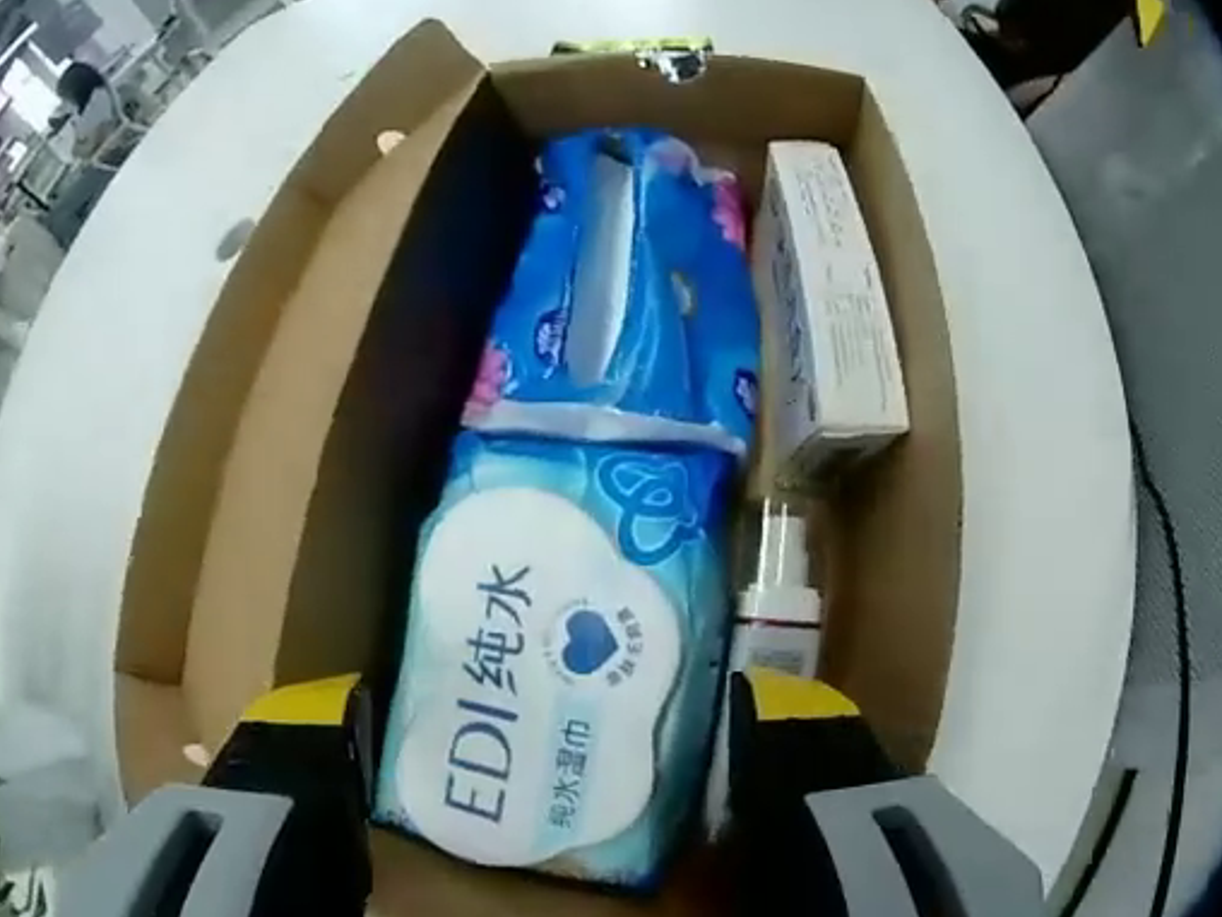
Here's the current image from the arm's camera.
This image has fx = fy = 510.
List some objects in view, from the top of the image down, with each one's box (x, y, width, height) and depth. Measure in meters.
- blue wet wipes pack: [464, 128, 296, 332]; 0.143 m
- blue tissue pack: [375, 130, 385, 761]; 0.118 m
- white small box: [753, 142, 156, 337]; 0.119 m
- blue wet wipes pack: [375, 433, 359, 455]; 0.118 m
- white spray bottle: [702, 498, 118, 342]; 0.139 m

